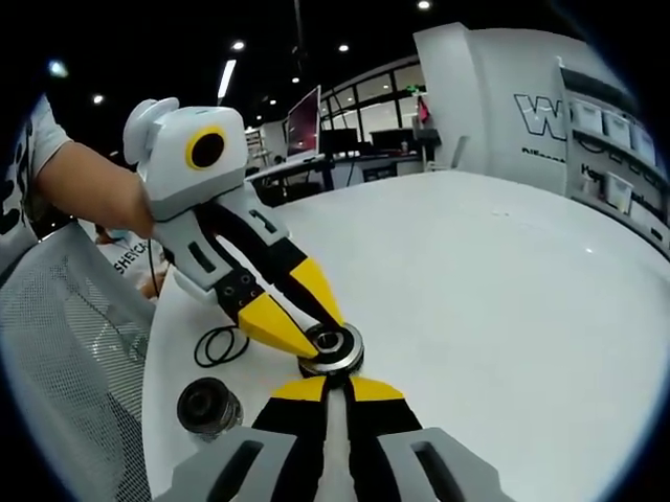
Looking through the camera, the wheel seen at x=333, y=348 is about 0.127 meters away.
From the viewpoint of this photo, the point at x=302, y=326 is 0.176 meters away.
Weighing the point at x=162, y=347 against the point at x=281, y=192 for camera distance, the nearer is the point at x=162, y=347.
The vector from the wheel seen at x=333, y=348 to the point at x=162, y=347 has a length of 0.181 meters.
